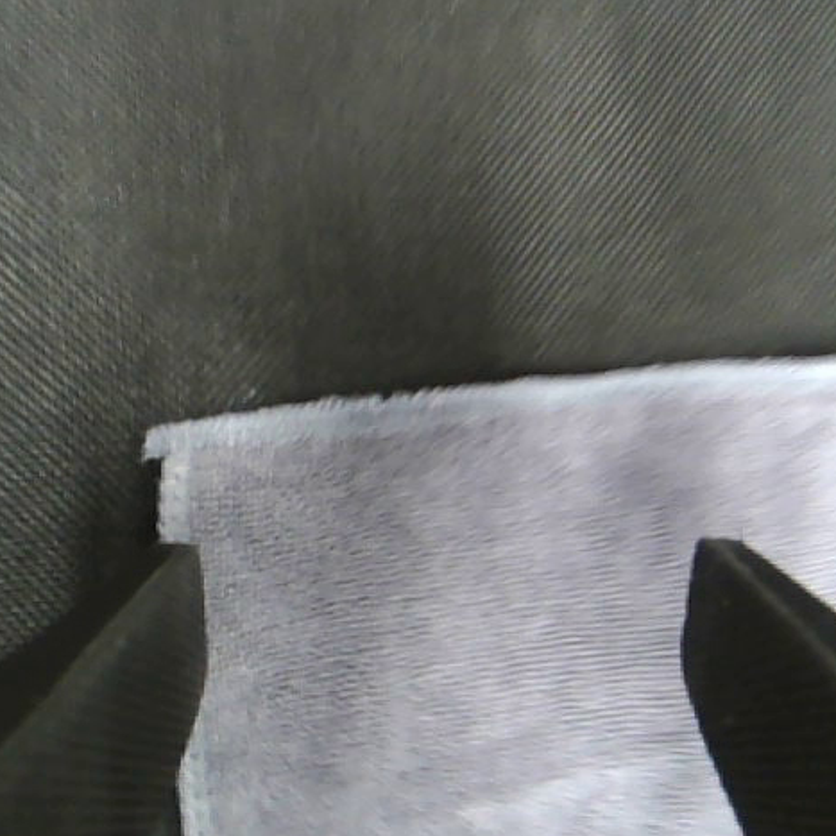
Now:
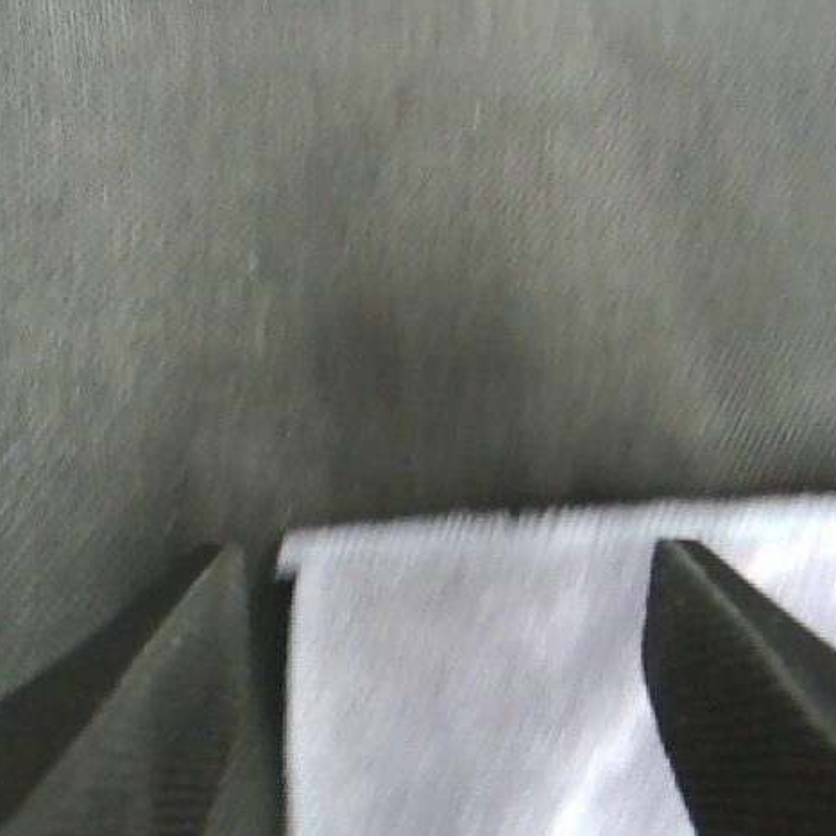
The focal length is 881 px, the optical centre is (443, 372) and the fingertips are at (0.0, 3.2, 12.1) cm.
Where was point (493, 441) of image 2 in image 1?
[462, 328]
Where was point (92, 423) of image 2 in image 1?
[50, 294]
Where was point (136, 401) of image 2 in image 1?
[97, 274]
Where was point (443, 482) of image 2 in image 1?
[410, 366]
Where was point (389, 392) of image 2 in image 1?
[357, 279]
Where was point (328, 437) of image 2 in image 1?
[294, 320]
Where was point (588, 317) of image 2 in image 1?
[562, 211]
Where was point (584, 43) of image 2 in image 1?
out of view
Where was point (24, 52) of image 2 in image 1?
out of view
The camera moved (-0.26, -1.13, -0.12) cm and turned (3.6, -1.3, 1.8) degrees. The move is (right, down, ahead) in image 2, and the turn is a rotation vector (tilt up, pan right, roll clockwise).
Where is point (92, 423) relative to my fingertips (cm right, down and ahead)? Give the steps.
Same point in image 1: (50, 294)
Lens distortion: small
Corrected for the turn = (50, 294) rotated by (-3.6, 1.3, -1.8) degrees = (74, 362)
Disparity in y = 362 - 423 = -61 px
Pixels from centre = 362 - 372 = -10 px
Depth = (focal length × move down - pixels from centre × move ahead) / disparity = (881 × (-1.13) - (-10) × (-0.12)) / (-61) = (-995.53 - 1.2) / (-61) = -996.73 / (-61) = 16.3 cm
Right of the camera = (x - centre x) × depth / focal length = (92 - 443) × 16.3 / 881 = -6.5 cm
Down from the camera = (y - centre y) × depth / focal length = (423 - 372) × 16.3 / 881 = 0.9 cm
From the fingertips = (right, down, depth) - fingertips = (-6.5, 0.9, 16.3) - (0.0, 3.2, 12.1) = (-6.5, -2.3, 4.2) cm
Would the fingertips close on that exact spot? no
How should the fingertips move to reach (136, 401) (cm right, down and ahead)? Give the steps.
Same point in image 1: (97, 274)
Lens distortion: small
Corrected for the turn = (97, 274) rotated by (-3.6, 1.3, -1.8) degrees = (119, 341)
Disparity in y = 341 - 401 = -60 px
Pixels from centre = 341 - 372 = -31 px
Depth = (focal length × move down - pixels from centre × move ahead) / disparity = (881 × (-1.13) - (-31) × (-0.12)) / (-60) = (-995.53 - 3.72) / (-60) = -999.25 / (-60) = 16.7 cm
Right of the camera = (x - centre x) × depth / focal length = (136 - 443) × 16.7 / 881 = -5.8 cm
Down from the camera = (y - centre y) × depth / focal length = (401 - 372) × 16.7 / 881 = 0.5 cm
From the fingertips = (right, down, depth) - fingertips = (-5.8, 0.5, 16.7) - (0.0, 3.2, 12.1) = (-5.8, -2.7, 4.6) cm
Would the fingertips close on that exact spot? no
